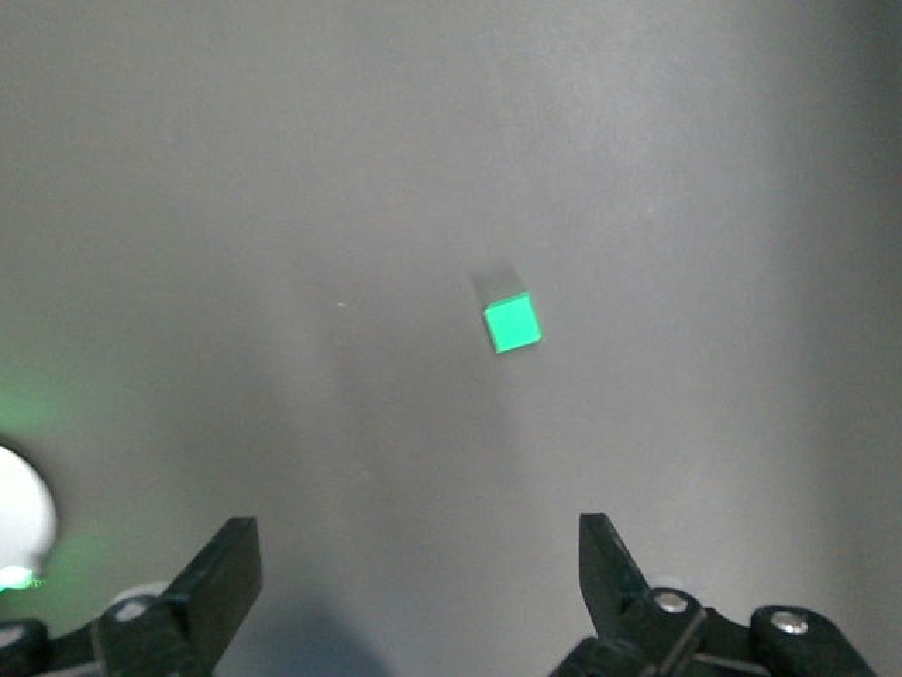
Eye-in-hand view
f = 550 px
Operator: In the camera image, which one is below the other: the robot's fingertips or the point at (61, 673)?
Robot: the point at (61, 673)
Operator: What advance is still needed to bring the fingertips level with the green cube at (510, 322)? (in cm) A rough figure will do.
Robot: 29 centimetres
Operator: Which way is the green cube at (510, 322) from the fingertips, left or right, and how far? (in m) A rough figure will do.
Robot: right 0.05 metres
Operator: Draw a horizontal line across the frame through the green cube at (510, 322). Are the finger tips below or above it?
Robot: below
